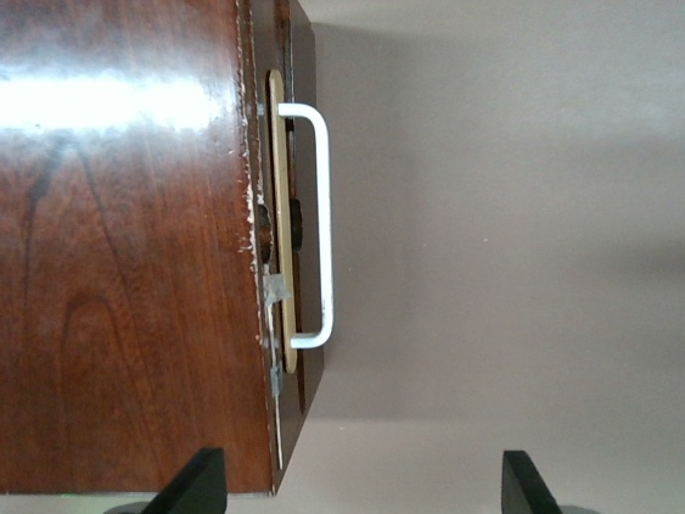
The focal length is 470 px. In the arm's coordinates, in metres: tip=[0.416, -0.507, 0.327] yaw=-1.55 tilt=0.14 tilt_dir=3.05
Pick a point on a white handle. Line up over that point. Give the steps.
White handle: at (290, 110)
Spot straight below the gripper: (388, 283)
Error right in the picture ≈ -0.056 m
Error up in the picture ≈ 0.146 m
Picture right, in the arm's axes = (cos(yaw), sin(yaw)) = (cos(-1.55), sin(-1.55)) = (0.021, -1.000)
Picture up, in the arm's axes = (-sin(yaw), cos(yaw)) = (1.000, 0.021)
Move = error right * picture right + error up * picture up = -0.056 * (0.021, -1.000) + 0.146 * (1.000, 0.021) = (0.145, 0.059) m
Goal = tip + move = (0.416, -0.507) + (0.145, 0.059) = (0.561, -0.448) m
Length of the move = sqrt(0.145^2 + 0.059^2) = 0.157 m
Lined up already (within 0.02 m)? 0.157 >= 0.02, so no
